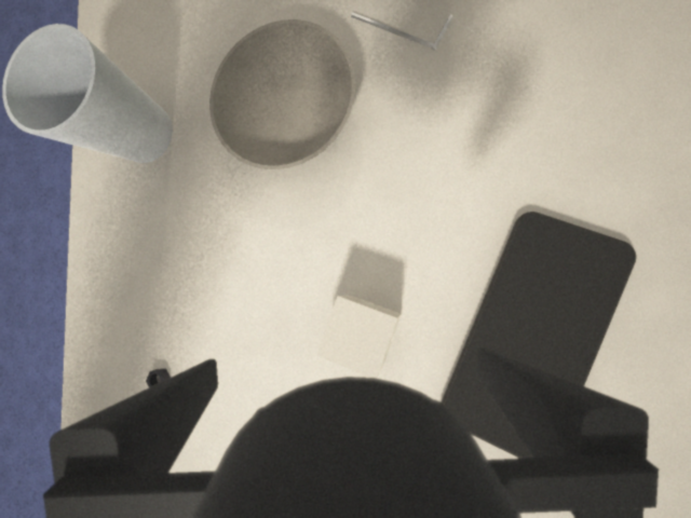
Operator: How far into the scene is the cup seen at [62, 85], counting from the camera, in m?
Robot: 0.287 m
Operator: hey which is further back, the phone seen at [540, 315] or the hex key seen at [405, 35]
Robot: The hex key
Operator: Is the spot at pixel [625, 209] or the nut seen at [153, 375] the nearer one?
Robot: The spot at pixel [625, 209]
